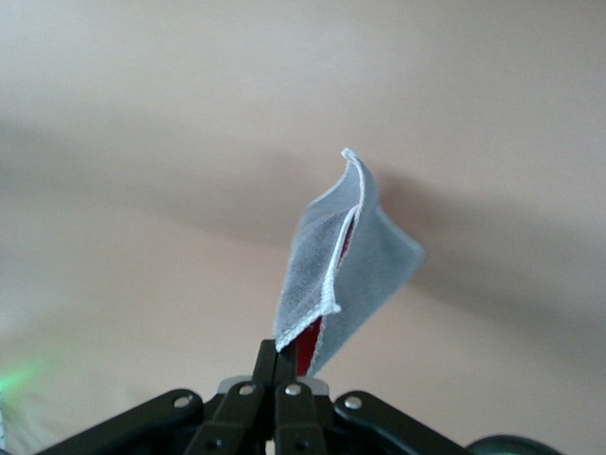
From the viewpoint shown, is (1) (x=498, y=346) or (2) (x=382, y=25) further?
(1) (x=498, y=346)

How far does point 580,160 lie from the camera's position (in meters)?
0.359

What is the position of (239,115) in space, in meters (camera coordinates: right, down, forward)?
(-0.081, -0.139, 0.448)

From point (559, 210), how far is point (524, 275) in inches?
3.03

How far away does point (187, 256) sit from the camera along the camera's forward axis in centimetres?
52.4

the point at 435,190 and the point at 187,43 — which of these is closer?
the point at 435,190

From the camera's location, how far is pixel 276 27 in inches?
16.11

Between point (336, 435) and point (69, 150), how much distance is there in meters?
0.586

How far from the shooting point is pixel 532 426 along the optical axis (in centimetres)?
44.3

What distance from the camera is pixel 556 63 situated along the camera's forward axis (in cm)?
34.5

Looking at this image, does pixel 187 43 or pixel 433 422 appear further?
pixel 433 422

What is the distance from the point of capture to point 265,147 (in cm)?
44.9

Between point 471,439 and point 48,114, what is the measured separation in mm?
739

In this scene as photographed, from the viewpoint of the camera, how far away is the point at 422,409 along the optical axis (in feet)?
1.575

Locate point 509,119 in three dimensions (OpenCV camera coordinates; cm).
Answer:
(20.7, -11.0, 36.7)

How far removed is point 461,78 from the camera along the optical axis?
370 mm

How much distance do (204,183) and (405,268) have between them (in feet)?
0.910

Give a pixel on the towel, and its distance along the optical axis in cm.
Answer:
[345,261], 17.9 cm
